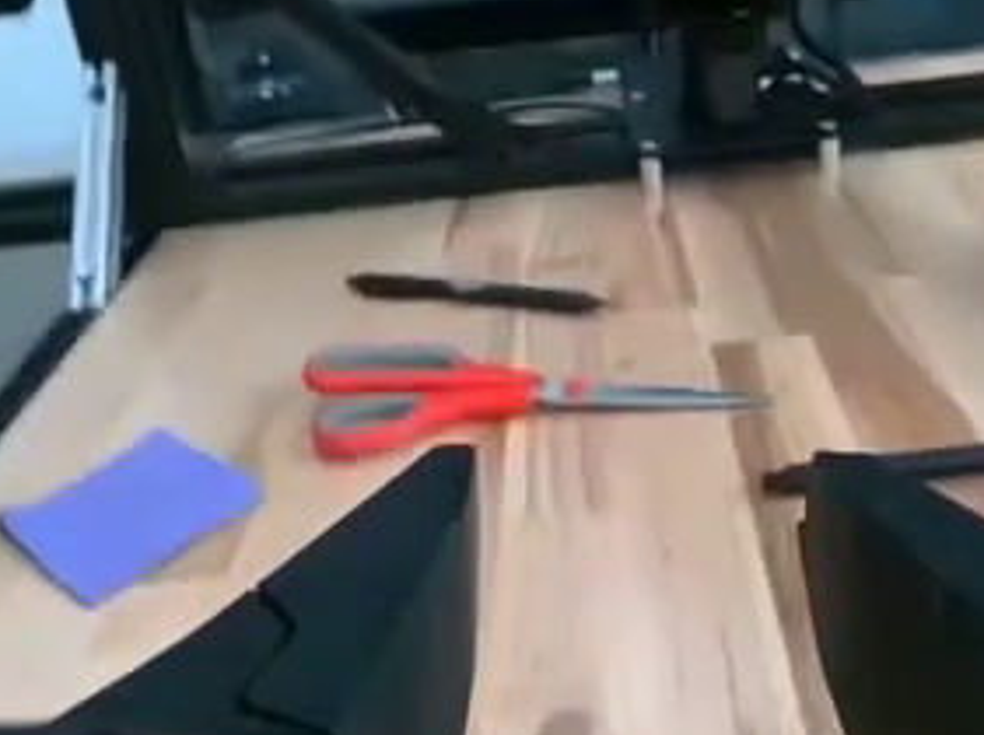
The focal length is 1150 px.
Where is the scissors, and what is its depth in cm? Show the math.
Pixel: (404, 393)
Endpoints: (324, 403), (685, 386)
Apparent size = sqrt((685 - 324)**2 + (403 - 386)**2) = 361 px
Actual size ~ 15.2 cm
Depth = focal length * actual size / apparent size = 1150 * 15.2 / 361 = 48.4 cm
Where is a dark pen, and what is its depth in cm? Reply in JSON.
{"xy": [404, 288], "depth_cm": 58.4}
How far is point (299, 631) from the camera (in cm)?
7.0
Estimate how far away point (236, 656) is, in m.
0.066
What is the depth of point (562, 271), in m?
0.591
